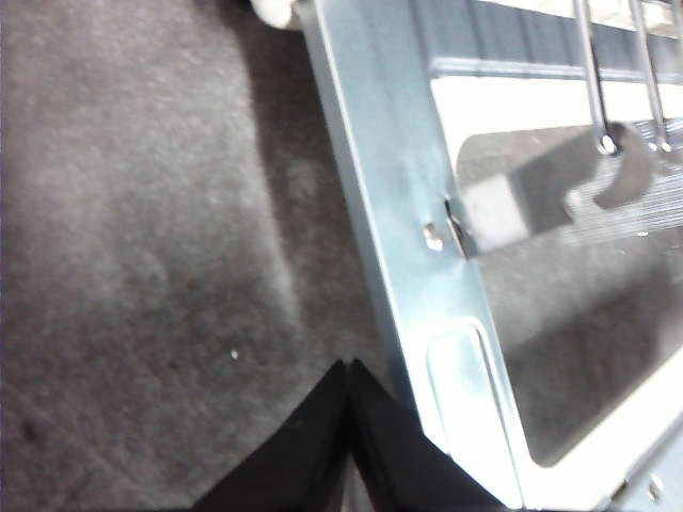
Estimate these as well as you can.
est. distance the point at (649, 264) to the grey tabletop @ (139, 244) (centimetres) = 26
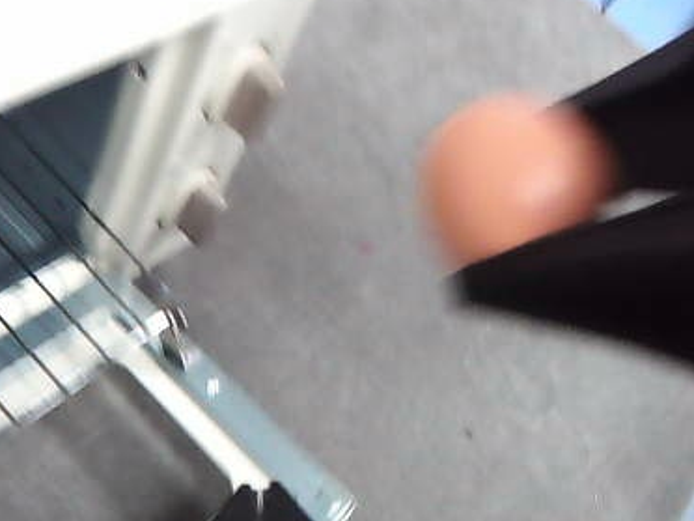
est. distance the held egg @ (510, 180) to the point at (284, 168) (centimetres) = 40
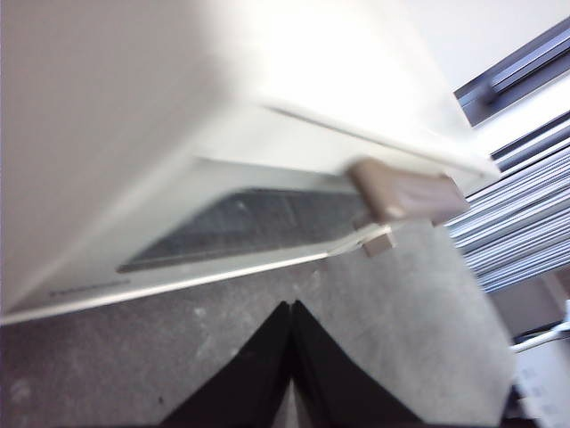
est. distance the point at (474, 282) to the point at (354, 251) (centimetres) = 52
